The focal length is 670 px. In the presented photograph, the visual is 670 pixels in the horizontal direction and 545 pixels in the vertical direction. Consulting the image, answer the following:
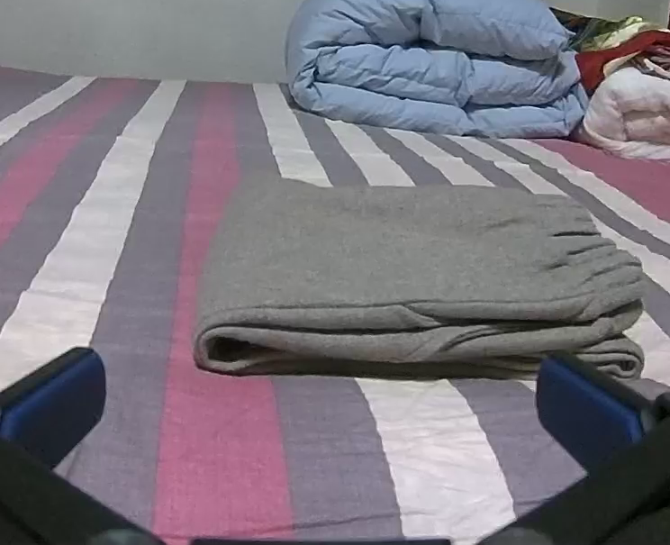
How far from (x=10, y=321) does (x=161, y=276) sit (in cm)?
12.0

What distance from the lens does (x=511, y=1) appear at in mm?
1084

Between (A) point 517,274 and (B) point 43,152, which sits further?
(B) point 43,152

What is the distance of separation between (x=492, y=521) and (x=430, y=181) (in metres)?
0.541

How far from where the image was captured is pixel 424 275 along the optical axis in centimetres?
39.4

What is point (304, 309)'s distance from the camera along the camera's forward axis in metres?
0.347

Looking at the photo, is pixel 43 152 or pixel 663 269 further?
pixel 43 152

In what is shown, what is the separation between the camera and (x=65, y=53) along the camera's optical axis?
1.744 metres

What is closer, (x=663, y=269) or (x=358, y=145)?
(x=663, y=269)

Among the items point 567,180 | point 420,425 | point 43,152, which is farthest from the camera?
point 567,180

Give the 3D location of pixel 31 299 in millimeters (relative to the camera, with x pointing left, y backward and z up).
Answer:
(191, -391, -21)

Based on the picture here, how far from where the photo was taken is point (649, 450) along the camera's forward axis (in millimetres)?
79

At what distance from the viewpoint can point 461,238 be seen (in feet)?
1.525

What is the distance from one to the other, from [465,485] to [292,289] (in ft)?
0.475

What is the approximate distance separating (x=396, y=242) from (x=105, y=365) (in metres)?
0.204

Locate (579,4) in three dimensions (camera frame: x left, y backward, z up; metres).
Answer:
(-0.837, -2.023, 0.889)

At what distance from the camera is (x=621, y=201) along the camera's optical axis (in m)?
0.810

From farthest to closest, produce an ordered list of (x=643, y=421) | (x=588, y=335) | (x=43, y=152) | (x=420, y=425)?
1. (x=43, y=152)
2. (x=588, y=335)
3. (x=420, y=425)
4. (x=643, y=421)

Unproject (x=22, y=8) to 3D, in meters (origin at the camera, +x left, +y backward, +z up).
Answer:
(0.908, -1.667, 0.742)

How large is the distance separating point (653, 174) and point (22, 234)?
0.922 metres

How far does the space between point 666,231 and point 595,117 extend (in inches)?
19.95

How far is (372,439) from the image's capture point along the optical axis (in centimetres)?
30.5

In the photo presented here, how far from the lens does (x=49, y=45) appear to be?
5.659ft
